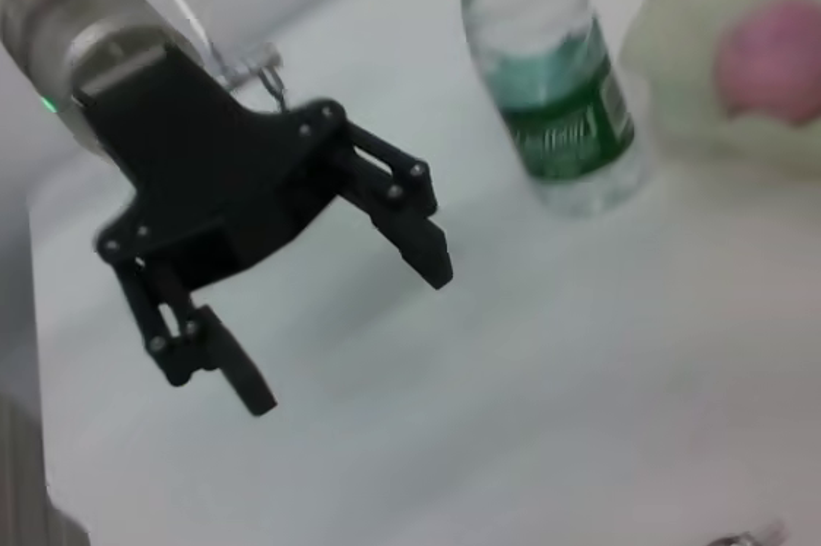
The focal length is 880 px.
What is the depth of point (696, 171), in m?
0.452
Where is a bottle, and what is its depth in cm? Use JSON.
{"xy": [536, 43], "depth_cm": 39.8}
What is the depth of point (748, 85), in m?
0.427
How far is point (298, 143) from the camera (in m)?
0.297
